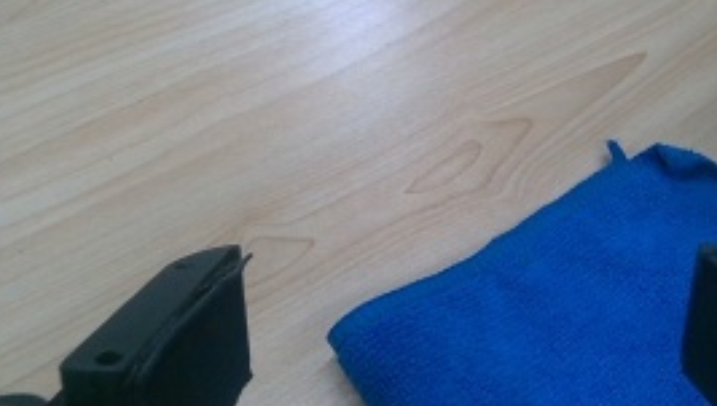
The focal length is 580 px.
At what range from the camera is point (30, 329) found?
0.172 meters

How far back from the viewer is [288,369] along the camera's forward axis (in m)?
0.165

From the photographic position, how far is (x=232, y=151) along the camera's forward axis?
214 millimetres

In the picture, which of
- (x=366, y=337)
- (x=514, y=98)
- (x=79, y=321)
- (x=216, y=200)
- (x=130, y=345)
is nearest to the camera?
(x=130, y=345)

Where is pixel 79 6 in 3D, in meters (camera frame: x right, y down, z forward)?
(-0.117, -0.082, 0.261)

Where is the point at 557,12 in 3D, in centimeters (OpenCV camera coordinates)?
(9.2, -8.7, 26.7)

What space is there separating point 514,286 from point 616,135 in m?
0.087

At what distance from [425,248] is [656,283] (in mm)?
74

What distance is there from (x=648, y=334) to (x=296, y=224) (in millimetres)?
116

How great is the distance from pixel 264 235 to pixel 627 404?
0.121 meters

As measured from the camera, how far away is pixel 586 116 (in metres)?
0.227

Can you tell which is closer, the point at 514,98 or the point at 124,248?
the point at 124,248

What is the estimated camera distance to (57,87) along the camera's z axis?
9.12 inches

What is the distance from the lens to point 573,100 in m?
0.233

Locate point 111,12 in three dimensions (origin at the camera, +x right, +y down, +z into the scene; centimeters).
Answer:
(-10.3, -8.0, 25.9)

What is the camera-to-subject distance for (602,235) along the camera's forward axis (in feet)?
0.610

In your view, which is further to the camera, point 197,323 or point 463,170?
point 463,170

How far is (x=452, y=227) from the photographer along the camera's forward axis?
19.5 cm

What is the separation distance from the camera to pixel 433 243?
19.1 cm

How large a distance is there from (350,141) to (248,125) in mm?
38

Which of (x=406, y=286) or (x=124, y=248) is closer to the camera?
(x=406, y=286)

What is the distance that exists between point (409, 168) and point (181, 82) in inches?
3.77

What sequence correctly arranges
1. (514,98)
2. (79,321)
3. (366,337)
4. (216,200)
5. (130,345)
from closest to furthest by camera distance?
(130,345), (366,337), (79,321), (216,200), (514,98)
